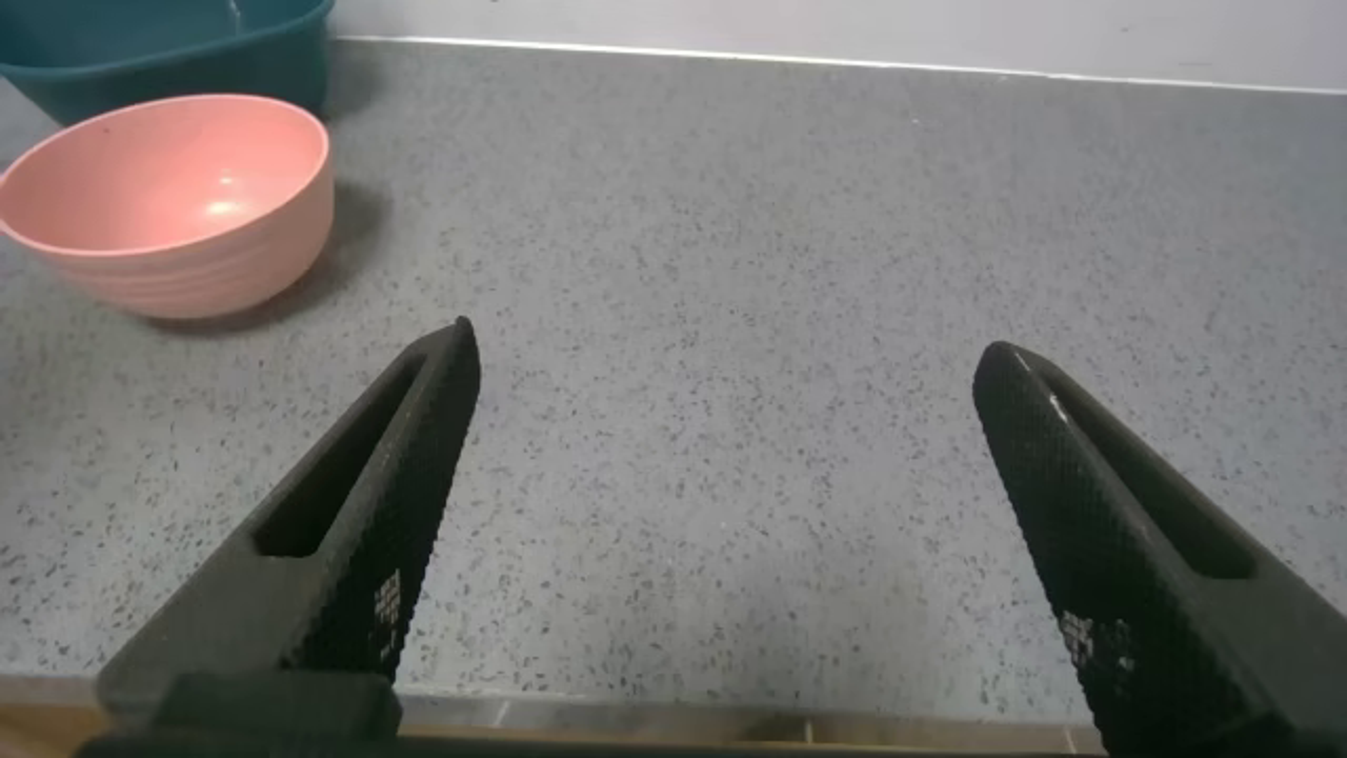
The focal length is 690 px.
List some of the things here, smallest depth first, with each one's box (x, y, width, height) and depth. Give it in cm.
pink bowl: [0, 95, 335, 223], 39.2 cm
teal plastic container: [0, 0, 333, 124], 49.5 cm

